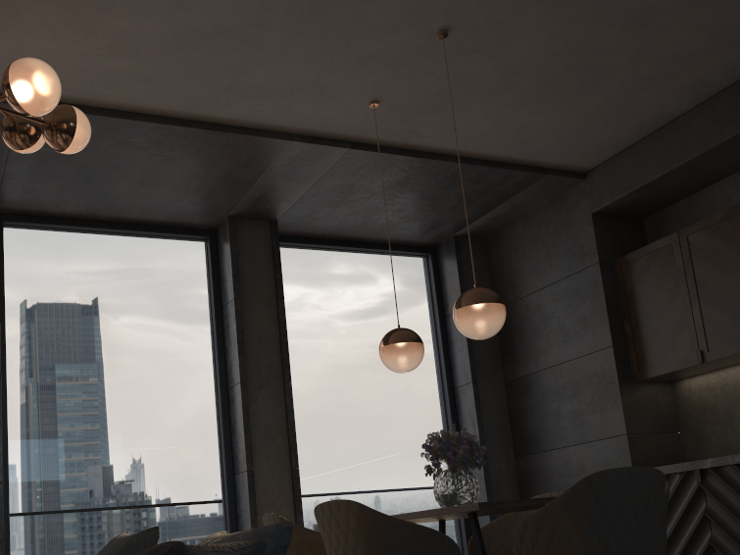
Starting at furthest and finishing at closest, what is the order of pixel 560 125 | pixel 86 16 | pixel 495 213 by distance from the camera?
pixel 495 213 → pixel 560 125 → pixel 86 16

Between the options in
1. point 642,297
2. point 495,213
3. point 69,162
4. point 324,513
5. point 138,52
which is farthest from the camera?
point 495,213

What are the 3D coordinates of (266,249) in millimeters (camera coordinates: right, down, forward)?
(-749, -198, 6253)

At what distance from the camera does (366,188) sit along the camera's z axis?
5.99 meters

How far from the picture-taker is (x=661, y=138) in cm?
571

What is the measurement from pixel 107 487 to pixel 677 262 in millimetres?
3947

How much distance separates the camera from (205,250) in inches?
249

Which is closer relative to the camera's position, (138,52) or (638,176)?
(138,52)

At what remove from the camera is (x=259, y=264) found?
6.19 m

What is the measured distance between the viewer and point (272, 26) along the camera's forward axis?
4188mm

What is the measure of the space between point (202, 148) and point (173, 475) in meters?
2.17

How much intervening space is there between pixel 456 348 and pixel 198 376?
2119 millimetres

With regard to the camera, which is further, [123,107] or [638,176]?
[638,176]

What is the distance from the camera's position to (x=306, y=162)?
5487mm

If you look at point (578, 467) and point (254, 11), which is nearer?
point (254, 11)

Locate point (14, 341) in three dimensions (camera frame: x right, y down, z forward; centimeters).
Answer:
(-230, 41, 546)

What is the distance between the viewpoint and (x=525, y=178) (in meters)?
6.14

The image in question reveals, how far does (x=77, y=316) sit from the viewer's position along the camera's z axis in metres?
5.71

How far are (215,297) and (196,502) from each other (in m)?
1.46

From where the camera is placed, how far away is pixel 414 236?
23.0 feet

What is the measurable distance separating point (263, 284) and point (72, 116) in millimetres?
2853

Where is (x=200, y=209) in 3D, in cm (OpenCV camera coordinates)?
(-117, -47, 599)

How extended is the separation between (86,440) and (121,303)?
3.22 feet
